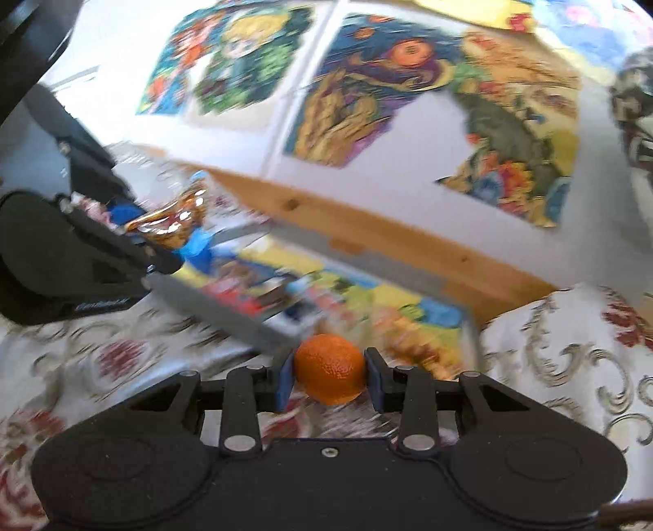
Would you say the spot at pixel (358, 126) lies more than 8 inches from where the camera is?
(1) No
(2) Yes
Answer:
2
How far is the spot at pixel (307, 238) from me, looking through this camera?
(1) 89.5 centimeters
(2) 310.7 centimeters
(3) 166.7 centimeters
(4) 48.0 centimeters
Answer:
4
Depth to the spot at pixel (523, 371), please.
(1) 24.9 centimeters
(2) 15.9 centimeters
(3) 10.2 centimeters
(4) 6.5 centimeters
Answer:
1
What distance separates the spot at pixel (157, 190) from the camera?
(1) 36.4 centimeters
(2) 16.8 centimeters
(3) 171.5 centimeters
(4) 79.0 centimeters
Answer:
1
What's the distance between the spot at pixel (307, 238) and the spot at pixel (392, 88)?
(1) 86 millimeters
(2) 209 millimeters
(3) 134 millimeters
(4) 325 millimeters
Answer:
4
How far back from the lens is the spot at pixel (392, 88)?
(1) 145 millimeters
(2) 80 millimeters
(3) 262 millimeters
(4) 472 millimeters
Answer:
4
